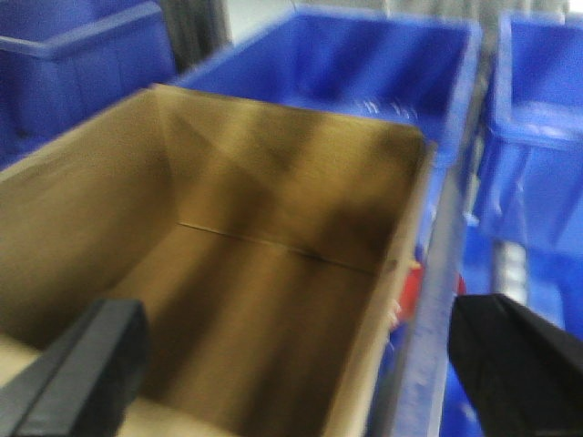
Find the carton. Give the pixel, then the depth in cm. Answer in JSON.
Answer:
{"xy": [256, 301], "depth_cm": 50.5}

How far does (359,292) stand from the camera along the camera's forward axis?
1.682 ft

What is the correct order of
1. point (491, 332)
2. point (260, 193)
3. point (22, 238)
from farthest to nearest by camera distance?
point (260, 193) → point (22, 238) → point (491, 332)

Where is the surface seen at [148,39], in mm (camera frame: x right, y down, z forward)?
(-254, -293, 815)

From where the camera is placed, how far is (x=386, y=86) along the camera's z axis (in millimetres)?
949

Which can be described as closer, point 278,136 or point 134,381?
point 134,381

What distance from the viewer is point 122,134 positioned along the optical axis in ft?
1.587

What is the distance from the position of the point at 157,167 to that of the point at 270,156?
5.66 inches

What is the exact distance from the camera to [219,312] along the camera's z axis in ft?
1.619

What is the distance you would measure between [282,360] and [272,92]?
58.2 centimetres

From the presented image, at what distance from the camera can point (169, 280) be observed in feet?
1.738

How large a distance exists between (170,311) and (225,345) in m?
0.078

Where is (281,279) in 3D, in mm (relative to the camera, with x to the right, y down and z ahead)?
(-10, 90, 531)

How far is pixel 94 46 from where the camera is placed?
0.720m

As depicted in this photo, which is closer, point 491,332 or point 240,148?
point 491,332

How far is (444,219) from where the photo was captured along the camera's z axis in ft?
1.790

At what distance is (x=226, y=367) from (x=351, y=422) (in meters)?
0.264

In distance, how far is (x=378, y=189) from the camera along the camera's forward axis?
468 mm
